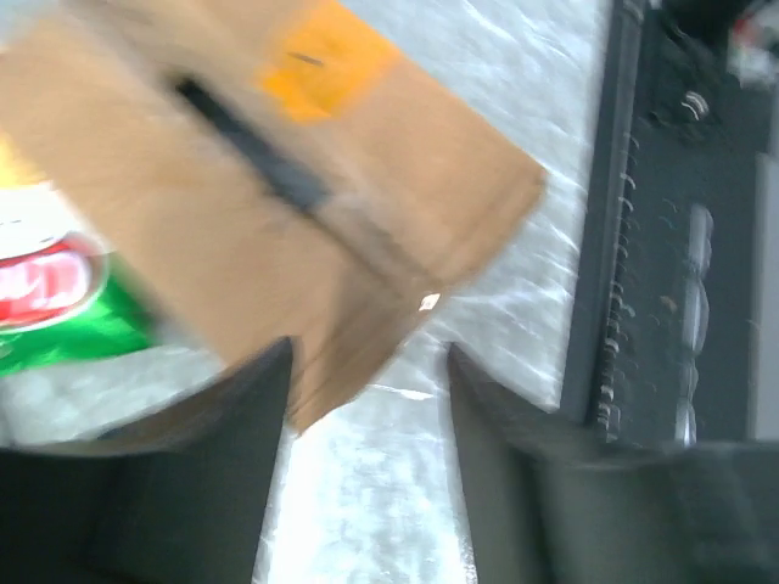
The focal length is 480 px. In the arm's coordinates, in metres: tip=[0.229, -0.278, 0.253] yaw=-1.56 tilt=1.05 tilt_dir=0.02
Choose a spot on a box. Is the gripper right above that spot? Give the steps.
Box: at (252, 270)
Where the gripper would land: (377, 359)
Error right in the picture ≈ -0.057 m
Error up in the picture ≈ 0.038 m
Picture right, in the arm's axes = (cos(yaw), sin(yaw)) = (cos(-1.56), sin(-1.56)) = (0.011, -1.000)
Picture up, in the arm's axes = (-sin(yaw), cos(yaw)) = (1.000, 0.011)
Move = error right × picture right + error up × picture up = -0.057 × (0.011, -1.000) + 0.038 × (1.000, 0.011) = (0.037, 0.057) m
New position = tip + move = (0.229, -0.278) + (0.037, 0.057) = (0.266, -0.221) m
Length of the move = √(0.037² + 0.057²) = 0.068 m
Lined up (within 0.02 m)? 0.068 ≥ 0.02, so no
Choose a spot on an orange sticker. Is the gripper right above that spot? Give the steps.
Orange sticker: at (331, 57)
Where the gripper would land: (377, 359)
Error right in the picture ≈ -0.024 m
Error up in the picture ≈ 0.143 m
Picture right, in the arm's axes = (cos(yaw), sin(yaw)) = (cos(-1.56), sin(-1.56)) = (0.011, -1.000)
Picture up, in the arm's axes = (-sin(yaw), cos(yaw)) = (1.000, 0.011)
Move = error right × picture right + error up × picture up = -0.024 × (0.011, -1.000) + 0.143 × (1.000, 0.011) = (0.143, 0.026) m
New position = tip + move = (0.229, -0.278) + (0.143, 0.026) = (0.372, -0.252) m
Length of the move = √(0.143² + 0.026²) = 0.145 m
Lined up (within 0.02 m)? 0.145 ≥ 0.02, so no
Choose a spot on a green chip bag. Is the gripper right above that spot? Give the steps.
Green chip bag: at (68, 309)
Where the gripper would land: (377, 359)
Error right in the picture ≈ -0.219 m
Error up in the picture ≈ 0.034 m
Picture right, in the arm's axes = (cos(yaw), sin(yaw)) = (cos(-1.56), sin(-1.56)) = (0.011, -1.000)
Picture up, in the arm's axes = (-sin(yaw), cos(yaw)) = (1.000, 0.011)
Move = error right × picture right + error up × picture up = -0.219 × (0.011, -1.000) + 0.034 × (1.000, 0.011) = (0.032, 0.219) m
New position = tip + move = (0.229, -0.278) + (0.032, 0.219) = (0.261, -0.059) m
Length of the move = √(0.032² + 0.219²) = 0.221 m
Lined up (within 0.02 m)? 0.221 ≥ 0.02, so no
